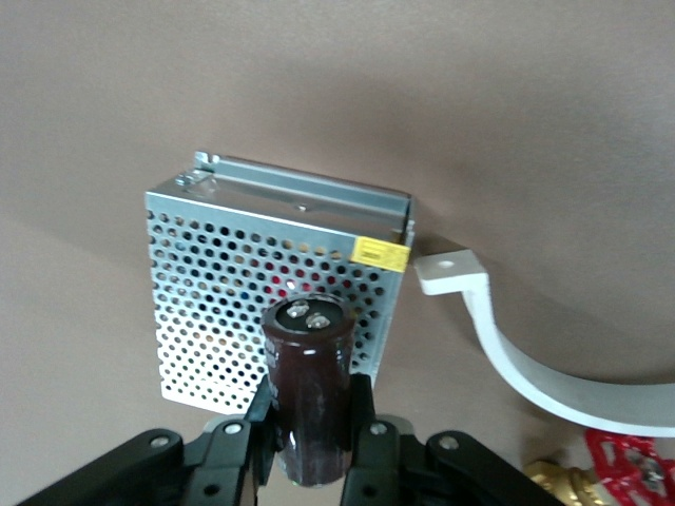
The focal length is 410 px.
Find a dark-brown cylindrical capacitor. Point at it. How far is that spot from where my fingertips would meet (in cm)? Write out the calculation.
Where the fingertips would meet: pixel (315, 411), depth ≈ 16.4 cm
Dark-brown cylindrical capacitor: pixel (308, 385), depth ≈ 11.9 cm
Ahead = object depth - fingertip depth = 11.9 - 16.4 = -4.5 cm
Right of the fingertips ≈ 0.1 cm
Down from the fingertips ≈ -2.5 cm
Total distance = sqrt(ahead^2 + right^2 + down^2) = sqrt((-4.5)^2 + 0.1^2 + (-2.5)^2) = 5.1 cm
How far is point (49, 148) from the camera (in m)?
0.191
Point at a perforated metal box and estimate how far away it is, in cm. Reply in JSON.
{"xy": [243, 284], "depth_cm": 16.0}
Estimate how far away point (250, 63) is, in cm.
15.9
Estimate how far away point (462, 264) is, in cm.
16.6
